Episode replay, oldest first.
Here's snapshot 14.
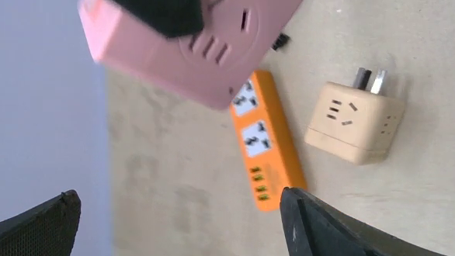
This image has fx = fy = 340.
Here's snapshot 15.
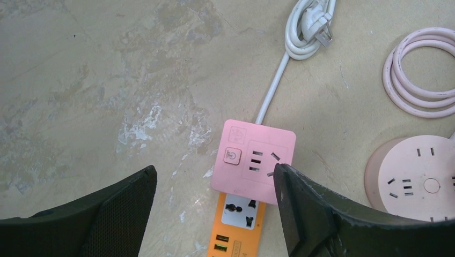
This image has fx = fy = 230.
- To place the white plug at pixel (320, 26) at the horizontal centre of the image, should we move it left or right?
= left
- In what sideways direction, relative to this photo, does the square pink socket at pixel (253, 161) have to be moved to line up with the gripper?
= left
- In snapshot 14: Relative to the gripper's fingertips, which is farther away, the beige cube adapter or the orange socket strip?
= orange socket strip
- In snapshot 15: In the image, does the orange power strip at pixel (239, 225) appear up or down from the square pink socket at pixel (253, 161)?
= down
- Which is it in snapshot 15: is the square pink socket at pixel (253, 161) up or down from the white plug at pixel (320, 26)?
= down
